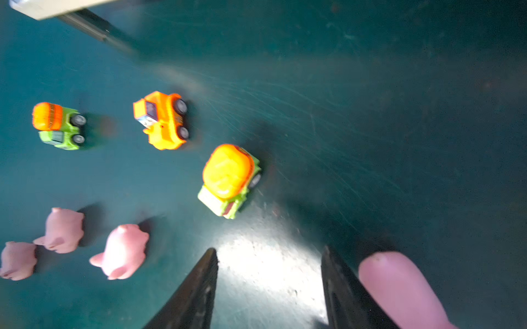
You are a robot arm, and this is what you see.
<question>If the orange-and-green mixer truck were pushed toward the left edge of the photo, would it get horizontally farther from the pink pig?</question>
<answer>yes</answer>
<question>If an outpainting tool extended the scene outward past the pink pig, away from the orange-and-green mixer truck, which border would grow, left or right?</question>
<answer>right</answer>
